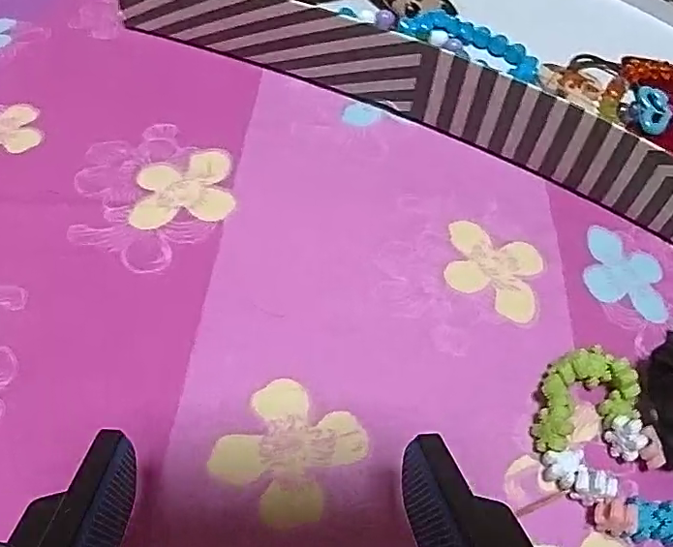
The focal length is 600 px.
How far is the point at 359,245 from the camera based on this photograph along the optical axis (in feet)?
0.631

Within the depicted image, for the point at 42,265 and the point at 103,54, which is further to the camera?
the point at 103,54

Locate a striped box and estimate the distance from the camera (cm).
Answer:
(469,79), 20.5 cm

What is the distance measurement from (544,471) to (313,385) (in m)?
0.070

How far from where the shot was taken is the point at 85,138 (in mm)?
210

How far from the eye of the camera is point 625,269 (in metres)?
0.202

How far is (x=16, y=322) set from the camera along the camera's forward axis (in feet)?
0.526

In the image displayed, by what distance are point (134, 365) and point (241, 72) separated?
0.140 m

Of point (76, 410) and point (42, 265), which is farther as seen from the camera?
point (42, 265)

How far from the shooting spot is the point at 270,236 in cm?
19.1

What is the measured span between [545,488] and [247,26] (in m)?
0.202

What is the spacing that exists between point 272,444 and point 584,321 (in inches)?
4.28

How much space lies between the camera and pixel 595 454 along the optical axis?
15.8 centimetres

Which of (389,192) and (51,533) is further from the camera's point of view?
(389,192)

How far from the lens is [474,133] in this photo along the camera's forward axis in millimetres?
222

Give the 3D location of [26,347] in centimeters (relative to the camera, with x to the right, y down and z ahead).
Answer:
(-9.0, 2.1, 15.6)

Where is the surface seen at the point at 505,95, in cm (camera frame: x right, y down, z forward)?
(6.2, -6.4, 20.3)

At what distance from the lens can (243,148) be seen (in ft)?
0.702
